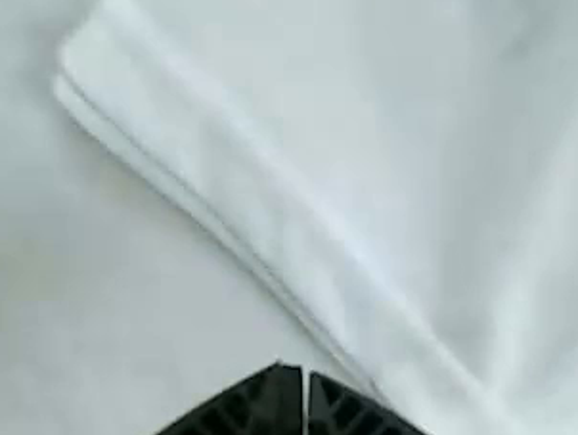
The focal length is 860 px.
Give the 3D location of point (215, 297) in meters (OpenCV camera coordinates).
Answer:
(-0.017, 0.018, 0.198)

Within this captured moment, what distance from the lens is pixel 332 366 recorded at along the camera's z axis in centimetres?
19.8

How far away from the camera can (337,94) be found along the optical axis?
183mm

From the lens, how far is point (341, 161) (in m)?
0.187

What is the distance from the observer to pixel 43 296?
204 millimetres

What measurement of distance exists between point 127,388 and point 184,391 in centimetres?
1.4

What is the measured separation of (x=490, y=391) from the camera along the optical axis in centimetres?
19.4

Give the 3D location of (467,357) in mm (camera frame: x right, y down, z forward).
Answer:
(41, 32, 193)

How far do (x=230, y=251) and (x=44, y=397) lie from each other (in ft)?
0.196

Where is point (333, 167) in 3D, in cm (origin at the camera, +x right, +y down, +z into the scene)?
(1.0, -1.1, 18.7)

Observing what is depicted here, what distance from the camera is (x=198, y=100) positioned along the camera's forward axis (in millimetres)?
188

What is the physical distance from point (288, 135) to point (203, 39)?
2.6 centimetres

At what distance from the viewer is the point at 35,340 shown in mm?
207

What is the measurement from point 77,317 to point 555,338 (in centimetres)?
11.0

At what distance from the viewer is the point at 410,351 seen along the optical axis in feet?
0.637

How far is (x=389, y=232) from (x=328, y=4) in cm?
4.9

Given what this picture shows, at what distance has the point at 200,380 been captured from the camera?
0.203 m

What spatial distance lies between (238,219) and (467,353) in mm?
60
